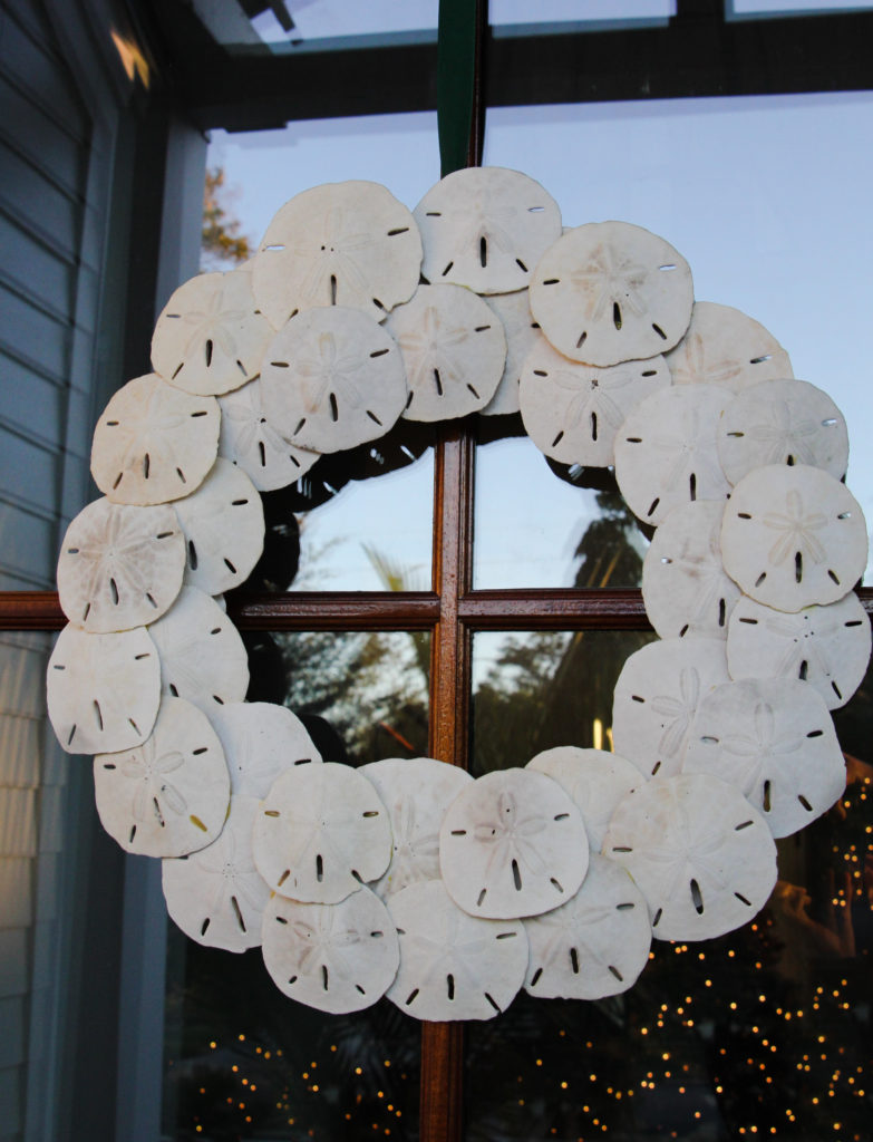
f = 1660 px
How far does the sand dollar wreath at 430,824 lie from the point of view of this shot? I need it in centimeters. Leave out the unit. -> 92
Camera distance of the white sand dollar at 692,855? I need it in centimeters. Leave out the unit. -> 89
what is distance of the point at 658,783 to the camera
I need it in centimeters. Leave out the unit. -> 89
